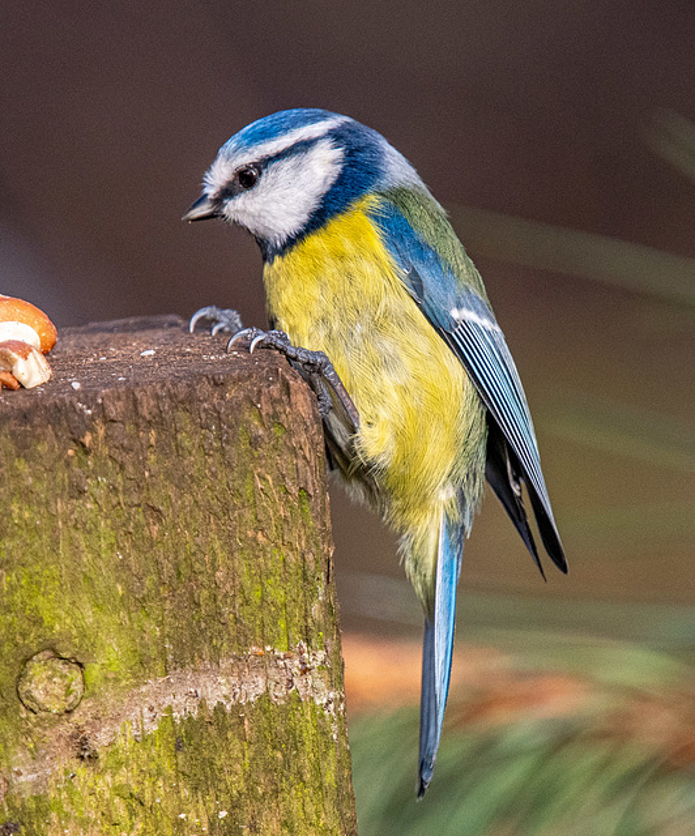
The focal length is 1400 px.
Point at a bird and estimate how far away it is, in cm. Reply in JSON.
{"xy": [387, 349], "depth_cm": 21.3}
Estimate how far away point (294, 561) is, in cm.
17.0
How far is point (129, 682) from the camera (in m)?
0.164
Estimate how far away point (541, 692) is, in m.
0.218
